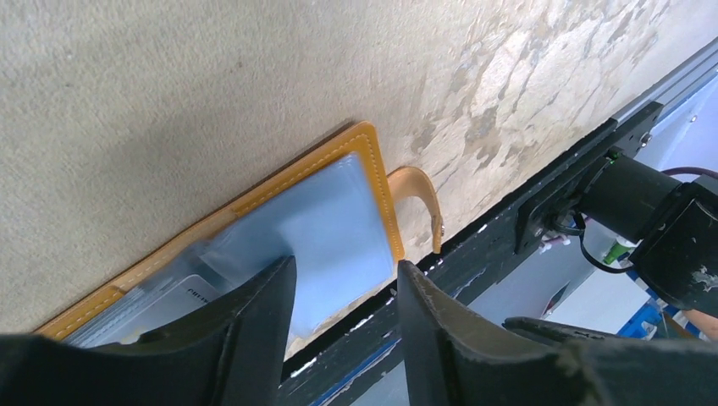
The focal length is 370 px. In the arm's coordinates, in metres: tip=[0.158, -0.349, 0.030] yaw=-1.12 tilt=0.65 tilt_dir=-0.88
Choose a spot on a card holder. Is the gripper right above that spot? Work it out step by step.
Card holder: pixel (335, 182)
Spot straight below the gripper: (327, 246)
Gap right in the picture ≈ 0.005 m
Gap up in the picture ≈ 0.033 m
Picture right, in the arm's axes = (cos(yaw), sin(yaw)) = (cos(-1.12), sin(-1.12)) = (0.436, -0.900)
Picture up, in the arm's axes = (-sin(yaw), cos(yaw)) = (0.900, 0.436)
Move = gap right × picture right + gap up × picture up = 0.005 × (0.436, -0.900) + 0.033 × (0.900, 0.436) = (0.032, 0.010) m
Target = tip + move = (0.158, -0.349) + (0.032, 0.010) = (0.190, -0.339) m
Length of the move = √(0.032² + 0.010²) = 0.034 m
Lined up (within 0.02 m)? 0.034 ≥ 0.02, so no
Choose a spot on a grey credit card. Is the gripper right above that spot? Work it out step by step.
Grey credit card: pixel (193, 292)
Spot straight below the gripper: (327, 246)
Gap right in the picture ≈ -0.054 m
Gap up in the picture ≈ 0.010 m, ignoring height (the point only appears below the landing spot because of the viewpoint)
Picture right, in the arm's axes = (cos(yaw), sin(yaw)) = (cos(-1.12), sin(-1.12)) = (0.436, -0.900)
Picture up, in the arm's axes = (-sin(yaw), cos(yaw)) = (0.900, 0.436)
Move = gap right × picture right + gap up × picture up = -0.054 × (0.436, -0.900) + 0.010 × (0.900, 0.436) = (-0.015, 0.053) m
Target = tip + move = (0.158, -0.349) + (-0.015, 0.053) = (0.143, -0.296) m
Length of the move = √((-0.015)² + 0.053²) = 0.055 m
Lined up (within 0.02 m)? 0.055 ≥ 0.02, so no
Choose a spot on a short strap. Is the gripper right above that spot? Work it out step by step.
Short strap: pixel (410, 182)
Spot straight below the gripper: (327, 246)
Gap right in the picture ≈ 0.054 m
Gap up in the picture ≈ 0.007 m
Picture right, in the arm's axes = (cos(yaw), sin(yaw)) = (cos(-1.12), sin(-1.12)) = (0.436, -0.900)
Picture up, in the arm's axes = (-sin(yaw), cos(yaw)) = (0.900, 0.436)
Move = gap right × picture right + gap up × picture up = 0.054 × (0.436, -0.900) + 0.007 × (0.900, 0.436) = (0.030, -0.046) m
Target = tip + move = (0.158, -0.349) + (0.030, -0.046) = (0.188, -0.395) m
Length of the move = √(0.030² + (-0.046)²) = 0.055 m
Lined up (within 0.02 m)? 0.055 ≥ 0.02, so no
